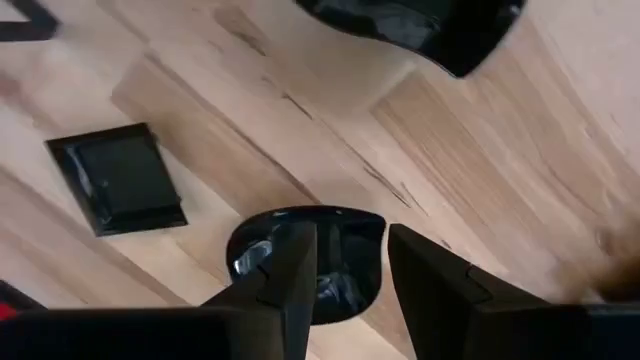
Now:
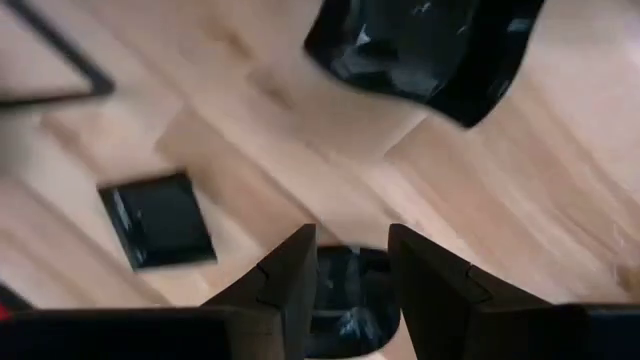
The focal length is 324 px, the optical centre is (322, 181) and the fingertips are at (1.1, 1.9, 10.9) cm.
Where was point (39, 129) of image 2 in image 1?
out of view
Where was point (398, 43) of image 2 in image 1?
out of view
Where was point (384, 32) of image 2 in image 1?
out of view
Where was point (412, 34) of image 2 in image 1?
out of view
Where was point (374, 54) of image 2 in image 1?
out of view
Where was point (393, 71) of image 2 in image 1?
[378, 17]
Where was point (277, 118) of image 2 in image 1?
[250, 66]
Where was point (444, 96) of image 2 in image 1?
[436, 43]
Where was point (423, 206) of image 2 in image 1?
[408, 167]
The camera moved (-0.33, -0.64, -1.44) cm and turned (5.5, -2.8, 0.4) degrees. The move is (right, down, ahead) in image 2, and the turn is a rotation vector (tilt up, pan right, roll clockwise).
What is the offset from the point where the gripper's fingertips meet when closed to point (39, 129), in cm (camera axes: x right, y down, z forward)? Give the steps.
In image 1: out of view, so can't triangulate
Estimated depth ≈ 20.3 cm
Right of the camera ≈ -18.0 cm
Down from the camera ≈ -3.3 cm
From the fingertips = (right, down, depth) - fingertips = (-18.0, -3.3, 20.3) - (1.1, 1.9, 10.9) = (-19.1, -5.2, 9.4) cm
Is that point where the fingertips would close? no
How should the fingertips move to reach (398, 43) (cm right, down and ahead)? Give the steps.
In image 1: out of view, so can't triangulate
Estimated depth ≈ 13.6 cm
Right of the camera = (x - centre x) · depth / focal length = (398 - 322) · 13.6 / 324 = 3.2 cm
Down from the camera = (y - centre y) · depth / focal length = (43 - 181) · 13.6 / 324 = -5.8 cm
From the fingertips = (right, down, depth) - fingertips = (3.2, -5.8, 13.6) - (1.1, 1.9, 10.9) = (2.1, -7.7, 2.7) cm
Is that point where the fingertips would close? no
